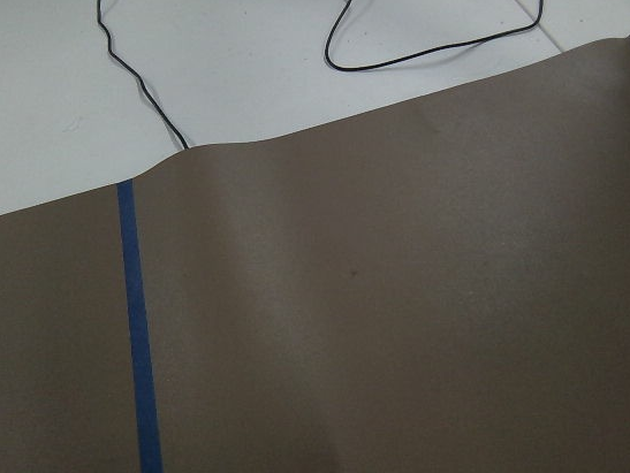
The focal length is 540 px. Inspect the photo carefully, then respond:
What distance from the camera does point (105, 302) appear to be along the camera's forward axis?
0.993 feet

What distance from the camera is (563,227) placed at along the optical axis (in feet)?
0.966

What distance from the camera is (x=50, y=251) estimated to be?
12.87 inches

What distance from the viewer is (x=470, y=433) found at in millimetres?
241

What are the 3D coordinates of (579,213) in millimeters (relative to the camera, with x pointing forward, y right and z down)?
(298, 149, -13)

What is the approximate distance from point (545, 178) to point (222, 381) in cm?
21.6

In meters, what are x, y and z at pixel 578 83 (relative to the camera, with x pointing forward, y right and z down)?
(0.353, 0.176, -0.102)

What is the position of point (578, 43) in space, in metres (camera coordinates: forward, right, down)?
(0.534, 0.267, -0.196)

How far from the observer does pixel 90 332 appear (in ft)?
0.961

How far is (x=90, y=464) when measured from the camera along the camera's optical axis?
0.833 feet

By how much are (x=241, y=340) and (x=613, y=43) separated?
1.060 ft

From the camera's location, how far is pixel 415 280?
28.7cm

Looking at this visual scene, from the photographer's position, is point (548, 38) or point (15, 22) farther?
point (15, 22)

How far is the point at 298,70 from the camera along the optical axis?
55.5 cm

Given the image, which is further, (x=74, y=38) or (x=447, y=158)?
(x=74, y=38)

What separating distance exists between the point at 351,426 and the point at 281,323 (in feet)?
0.210

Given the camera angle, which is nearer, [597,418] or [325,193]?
[597,418]

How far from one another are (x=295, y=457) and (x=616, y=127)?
10.76 inches

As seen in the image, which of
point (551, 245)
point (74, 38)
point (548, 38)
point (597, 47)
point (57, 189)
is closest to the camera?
point (551, 245)

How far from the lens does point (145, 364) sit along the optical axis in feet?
0.914

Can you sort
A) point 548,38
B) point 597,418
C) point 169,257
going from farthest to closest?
point 548,38 → point 169,257 → point 597,418

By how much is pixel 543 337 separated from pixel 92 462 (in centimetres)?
22.4

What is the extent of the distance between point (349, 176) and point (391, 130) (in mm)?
46
